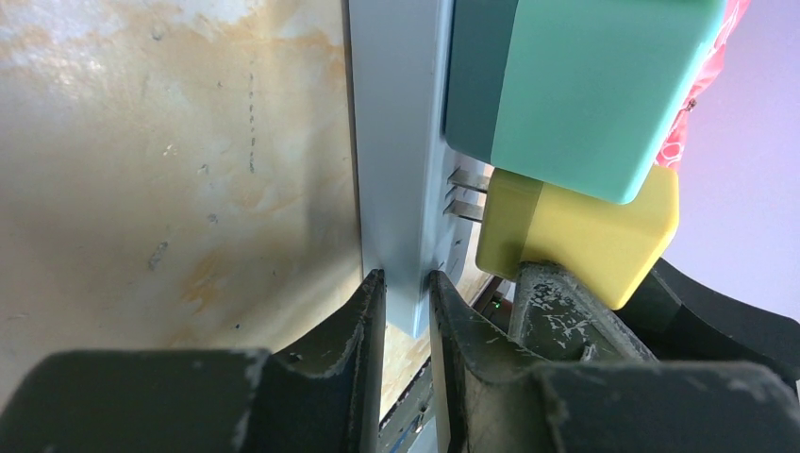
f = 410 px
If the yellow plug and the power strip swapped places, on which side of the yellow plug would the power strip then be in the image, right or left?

right

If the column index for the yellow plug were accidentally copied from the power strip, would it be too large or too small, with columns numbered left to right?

too small

